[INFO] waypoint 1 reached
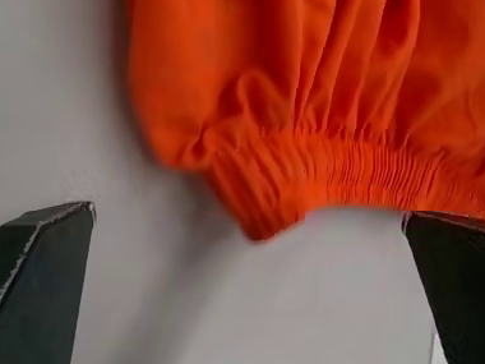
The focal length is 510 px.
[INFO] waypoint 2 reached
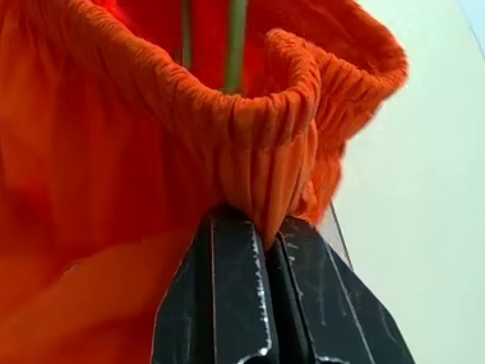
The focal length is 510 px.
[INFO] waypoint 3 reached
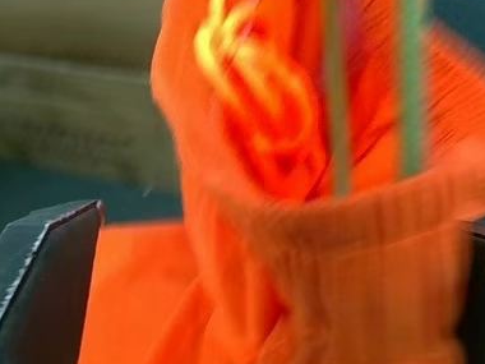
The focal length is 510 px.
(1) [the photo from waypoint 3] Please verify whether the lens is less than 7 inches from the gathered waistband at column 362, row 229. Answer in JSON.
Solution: {"value": true}
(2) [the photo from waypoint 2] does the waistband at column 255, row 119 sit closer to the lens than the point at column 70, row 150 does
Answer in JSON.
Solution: {"value": true}
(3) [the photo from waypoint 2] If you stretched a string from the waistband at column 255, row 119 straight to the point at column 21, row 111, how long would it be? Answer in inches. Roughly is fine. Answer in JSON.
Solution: {"value_in": 4}
